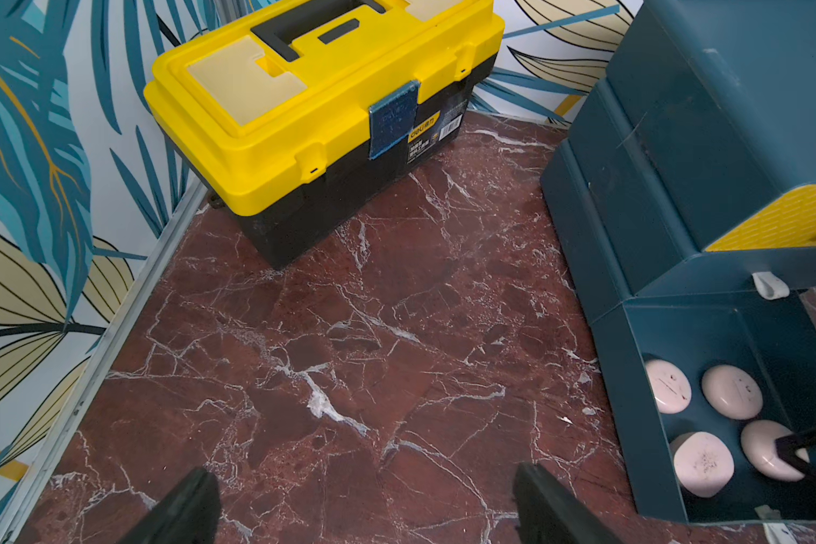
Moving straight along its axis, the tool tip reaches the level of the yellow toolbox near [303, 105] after 26.4cm.
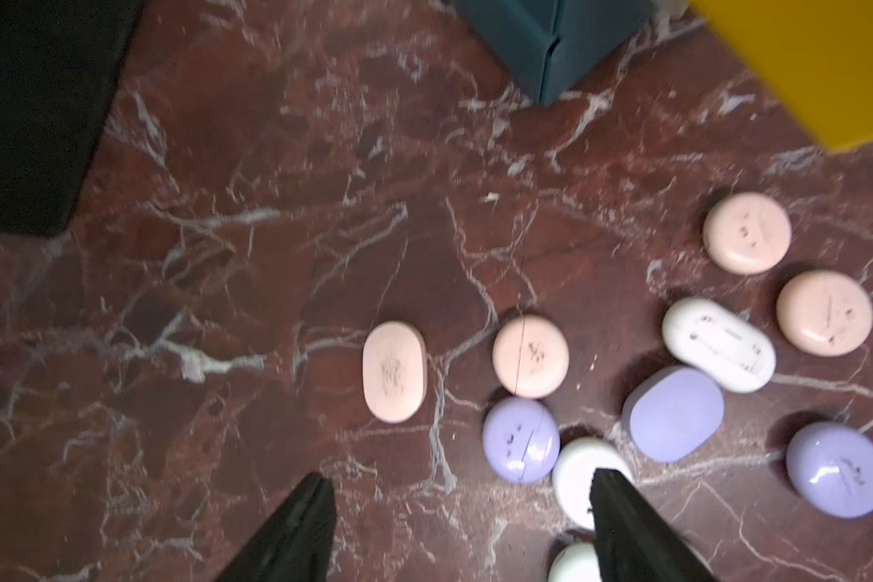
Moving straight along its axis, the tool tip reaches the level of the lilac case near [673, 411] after 11.6cm.
